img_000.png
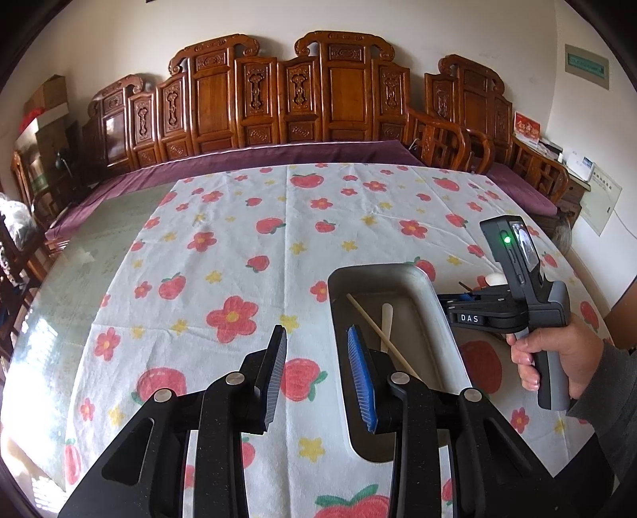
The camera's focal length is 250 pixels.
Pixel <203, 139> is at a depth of 107.4cm.
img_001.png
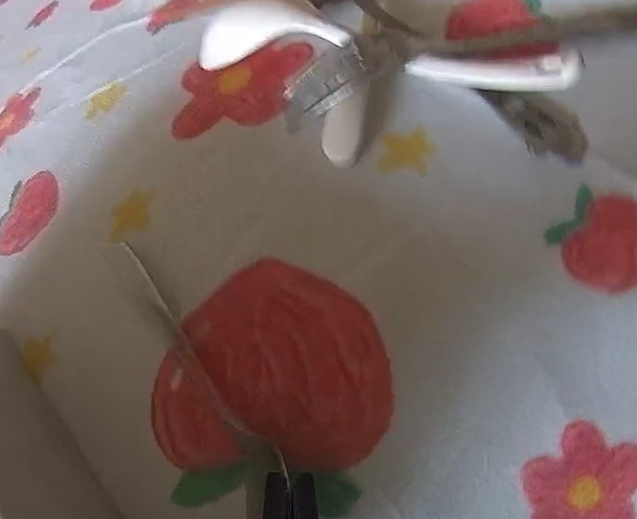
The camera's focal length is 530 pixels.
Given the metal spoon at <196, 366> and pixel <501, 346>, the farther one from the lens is the metal spoon at <196, 366>.
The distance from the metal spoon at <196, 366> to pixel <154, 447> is 3.0cm.
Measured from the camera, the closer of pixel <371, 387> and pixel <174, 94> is pixel <371, 387>.
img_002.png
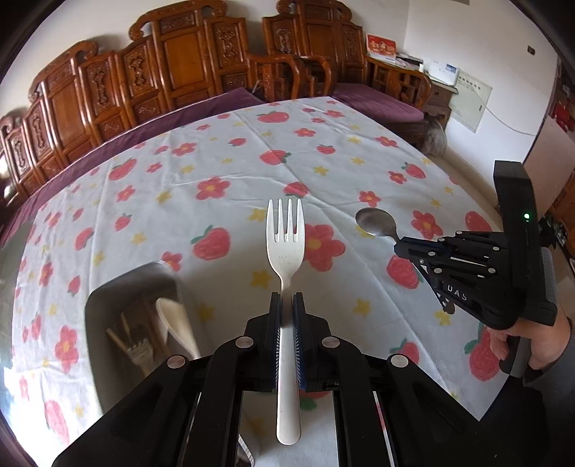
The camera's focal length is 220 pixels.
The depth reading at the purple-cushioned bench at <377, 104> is 80.7cm.
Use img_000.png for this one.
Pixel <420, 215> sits 45.9cm from the camera.
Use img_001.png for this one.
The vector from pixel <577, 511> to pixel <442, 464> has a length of 3.8cm.
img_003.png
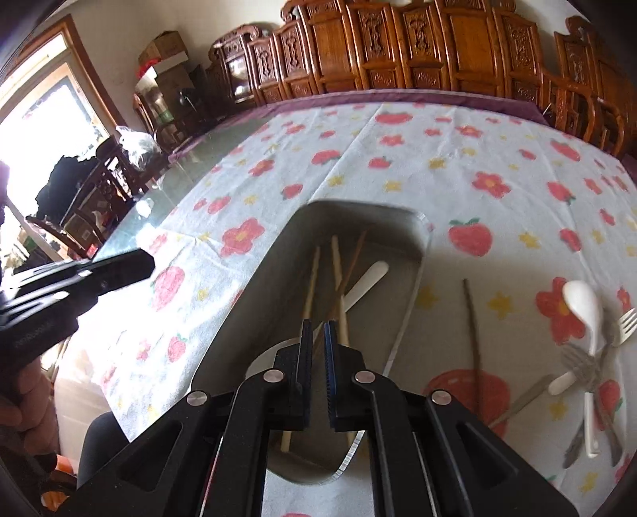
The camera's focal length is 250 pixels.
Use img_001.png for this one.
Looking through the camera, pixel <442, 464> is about 12.7cm away.
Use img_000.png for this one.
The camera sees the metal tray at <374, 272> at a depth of 28.8cm.
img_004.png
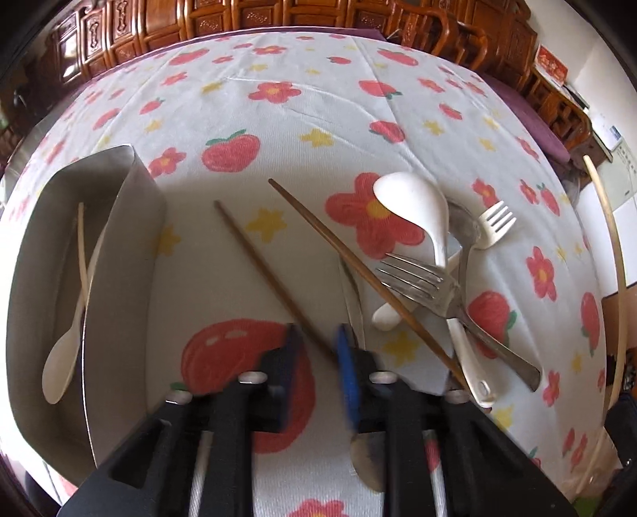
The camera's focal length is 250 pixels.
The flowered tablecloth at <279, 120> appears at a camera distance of 19.0cm.
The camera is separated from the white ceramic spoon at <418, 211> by 13.8cm.
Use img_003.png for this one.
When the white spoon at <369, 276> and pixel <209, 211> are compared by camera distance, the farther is pixel <209, 211>.
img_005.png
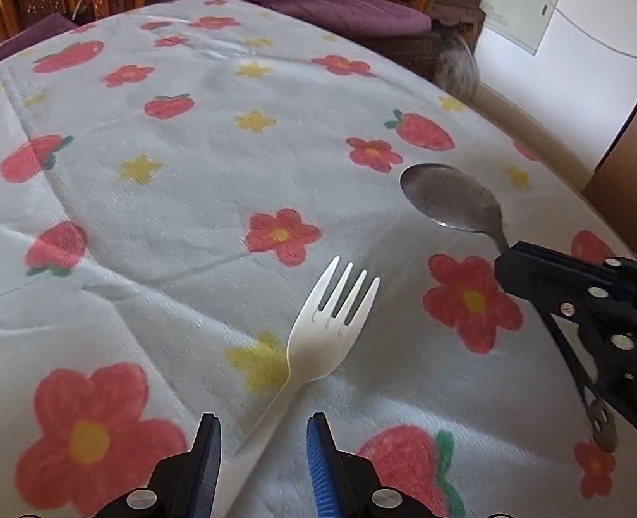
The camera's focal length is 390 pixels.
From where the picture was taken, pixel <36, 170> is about 19.1cm away.
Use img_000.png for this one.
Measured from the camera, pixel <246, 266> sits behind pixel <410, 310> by 6.0cm.
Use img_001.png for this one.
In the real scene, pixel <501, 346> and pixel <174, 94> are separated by 18.5cm, point to point.
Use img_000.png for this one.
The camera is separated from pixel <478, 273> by 34.7cm.
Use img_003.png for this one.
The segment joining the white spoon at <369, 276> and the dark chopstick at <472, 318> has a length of 9.7cm.
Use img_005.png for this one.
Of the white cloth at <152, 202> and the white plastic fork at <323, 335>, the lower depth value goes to the white plastic fork.
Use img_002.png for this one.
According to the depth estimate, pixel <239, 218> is 28.6cm from the camera.
